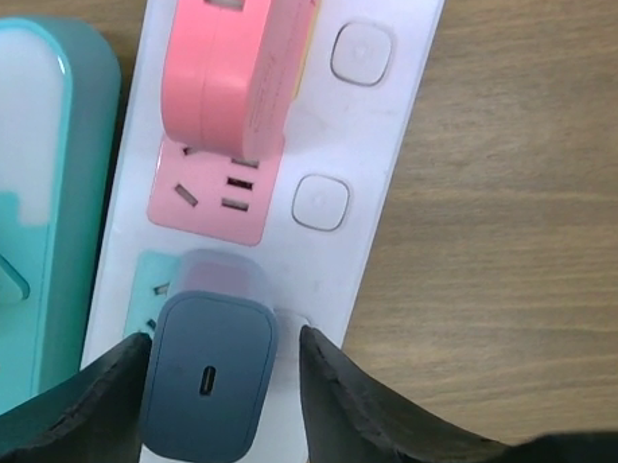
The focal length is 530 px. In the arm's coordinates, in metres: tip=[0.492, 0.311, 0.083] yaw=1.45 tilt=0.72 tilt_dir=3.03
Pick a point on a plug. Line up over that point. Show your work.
Plug: pixel (216, 337)
Spot straight below the gripper: (225, 343)
Offset right in the picture ≈ -0.001 m
Offset up in the picture ≈ 0.010 m
Picture right, in the arm's axes = (cos(yaw), sin(yaw)) = (cos(1.45), sin(1.45)) = (0.121, 0.993)
Picture up, in the arm's axes = (-sin(yaw), cos(yaw)) = (-0.993, 0.121)
Move = offset right × picture right + offset up × picture up = -0.001 × (0.121, 0.993) + 0.010 × (-0.993, 0.121) = (-0.010, 0.000) m
Goal = tip + move = (0.492, 0.311) + (-0.010, 0.000) = (0.482, 0.311) m
Distance to move = √((-0.010)² + 0.000²) = 0.010 m
Already lined up (within 0.02 m)? 0.010 < 0.02, so yes
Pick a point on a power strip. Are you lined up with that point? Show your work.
Power strip: pixel (309, 230)
Spot straight below the gripper: (225, 343)
Offset right in the picture ≈ 0.023 m
Offset up in the picture ≈ 0.031 m
Picture right, in the arm's axes = (cos(yaw), sin(yaw)) = (cos(1.45), sin(1.45)) = (0.121, 0.993)
Picture up, in the arm's axes = (-sin(yaw), cos(yaw)) = (-0.993, 0.121)
Move = offset right × picture right + offset up × picture up = 0.023 × (0.121, 0.993) + 0.031 × (-0.993, 0.121) = (-0.028, 0.027) m
Goal = tip + move = (0.492, 0.311) + (-0.028, 0.027) = (0.464, 0.338) m
Distance to move = √((-0.028)² + 0.027²) = 0.039 m
Lined up (within 0.02 m)? 0.039 ≥ 0.02, so no
